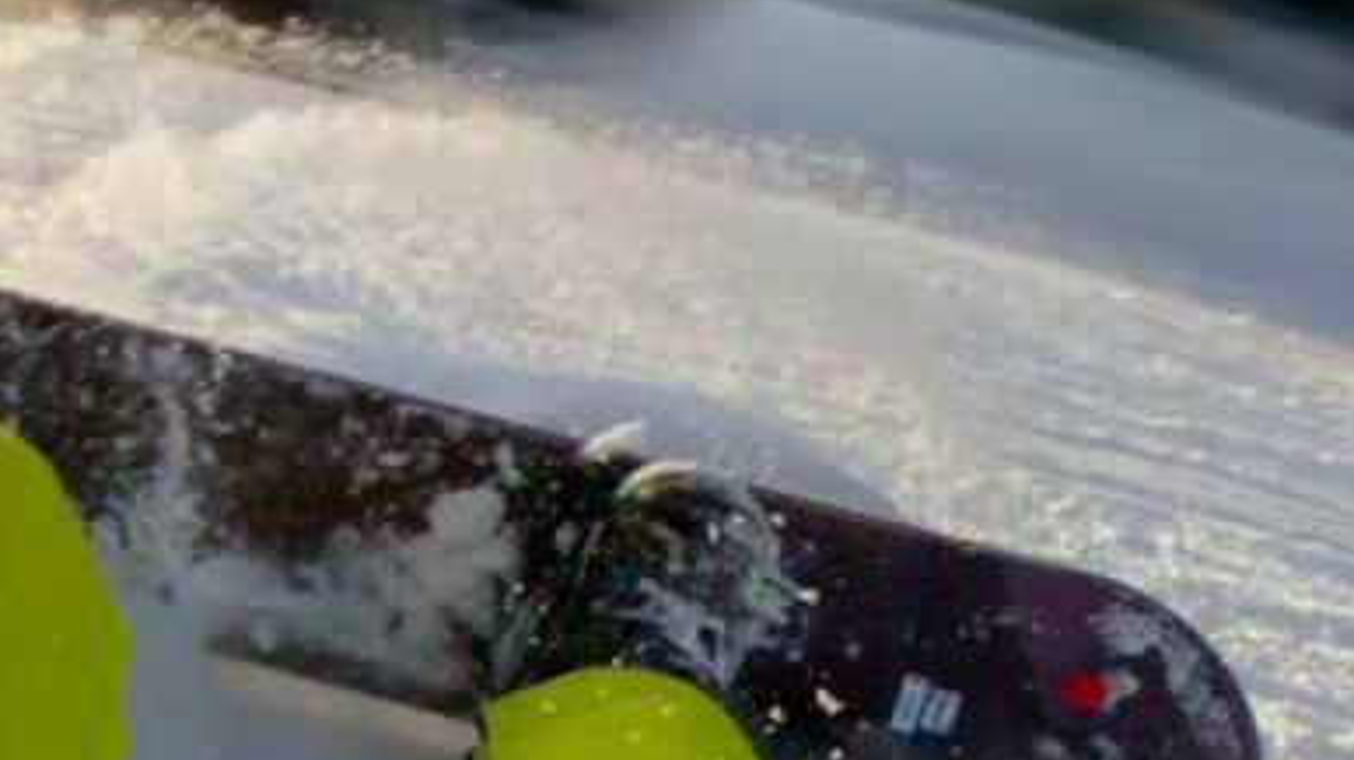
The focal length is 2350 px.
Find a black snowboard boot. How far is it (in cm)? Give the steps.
Pixel: (652, 583)
Opposite edges: (495, 639), (778, 541)
Size in pixels = sqrt((778 - 495)^2 + (639 - 541)^2) = 299 px
Physical size ≈ 20.4 cm
Depth = focal length * physical size / size in pixels = 2350 * 20.4 / 299 = 160.3 cm
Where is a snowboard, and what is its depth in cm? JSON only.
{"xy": [211, 485], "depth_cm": 162.6}
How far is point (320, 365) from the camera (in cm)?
170.6
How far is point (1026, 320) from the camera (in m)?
1.769
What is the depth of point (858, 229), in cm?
178.2
